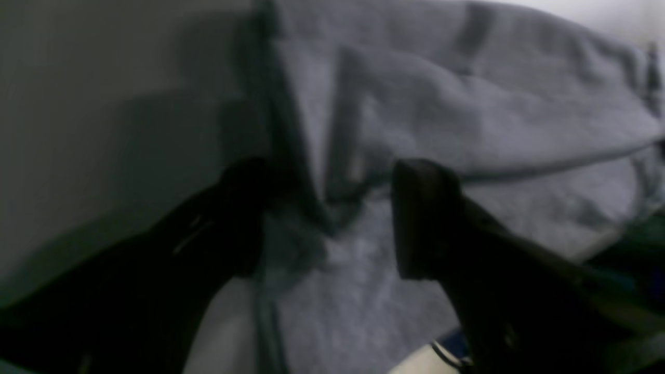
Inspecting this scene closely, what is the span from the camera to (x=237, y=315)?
120mm

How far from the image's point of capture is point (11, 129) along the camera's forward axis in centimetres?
7.1

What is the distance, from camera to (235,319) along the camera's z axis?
12.0cm

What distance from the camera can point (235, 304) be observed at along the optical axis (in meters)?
0.12

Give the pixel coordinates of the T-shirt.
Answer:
(466,114)
